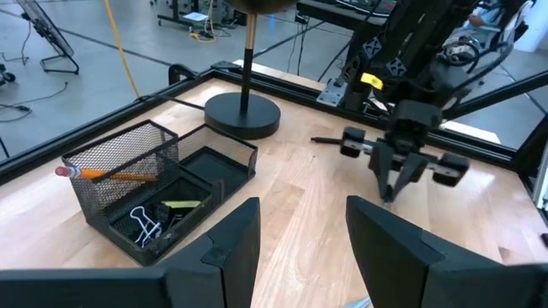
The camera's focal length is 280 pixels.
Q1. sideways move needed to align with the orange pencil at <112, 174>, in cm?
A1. left: 17.3cm

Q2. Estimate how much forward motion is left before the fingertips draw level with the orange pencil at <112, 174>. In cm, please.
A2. 15.3cm

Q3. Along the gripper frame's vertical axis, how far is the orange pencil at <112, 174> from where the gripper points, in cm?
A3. down: 5.4cm

